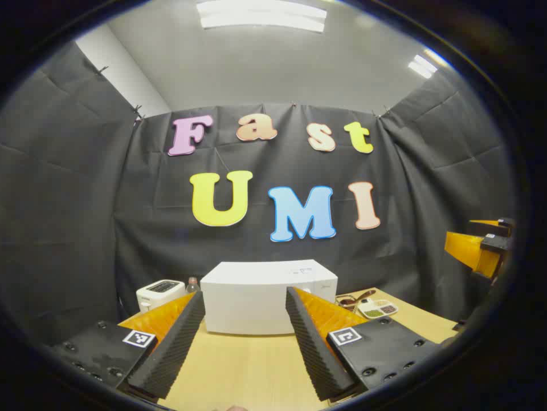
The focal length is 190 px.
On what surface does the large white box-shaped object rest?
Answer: On a light wooden table.
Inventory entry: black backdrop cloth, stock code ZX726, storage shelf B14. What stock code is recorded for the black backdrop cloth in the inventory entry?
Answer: The recorded stock code is ZX726.
I want to know how far the point at [159, 294] is from the camera. Reply in plain English.
Answer: The range from the camera to the point at [159, 294] is 49.4 centimetres.
Measure how much further back pixel [166, 83] is relative to pixel [289, 177]. Reply in plain English.
Answer: How much farther pixel [166, 83] is than pixel [289, 177] from the camera: 65.5 centimetres.
Has the point at [378, 309] got more than 90 centimetres of space between it and the camera? True or false?
Answer: False
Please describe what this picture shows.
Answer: A fisheye view shows two black and orange gripper fingers in front of a white box-shaped object on a light wooden table, with colorful letters spelling "Fast UMI" on a black cloth backdrop.
Could you check which is nearer to the camera, the point at [269, 297] or pixel [222, 95]? Reply in plain English.
Answer: Between the point at [269, 297] and pixel [222, 95], the one more in the foreground is the point at [269, 297].
